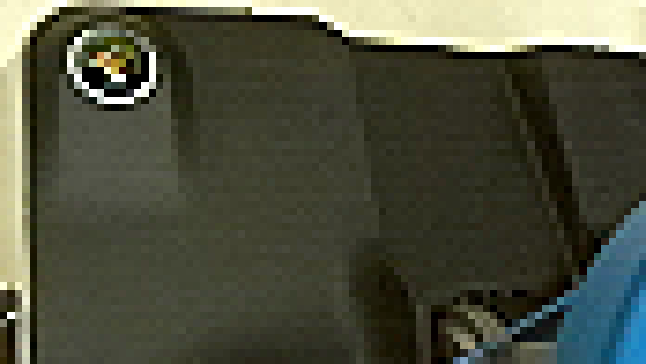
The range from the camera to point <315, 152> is 503 mm.
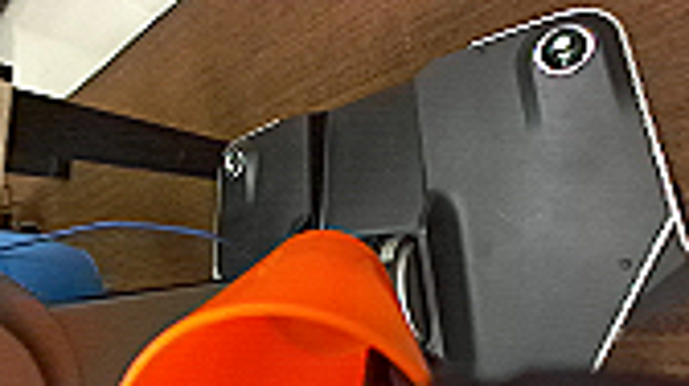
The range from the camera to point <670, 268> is 339 mm.
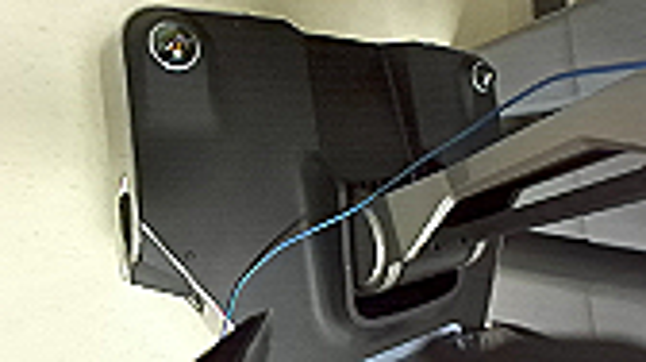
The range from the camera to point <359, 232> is 417 mm.
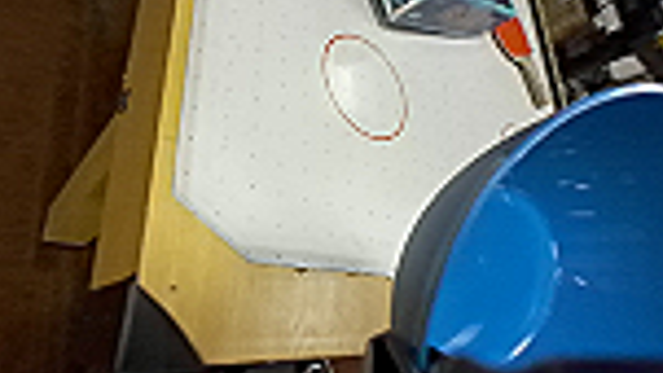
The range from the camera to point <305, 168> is 340 mm.
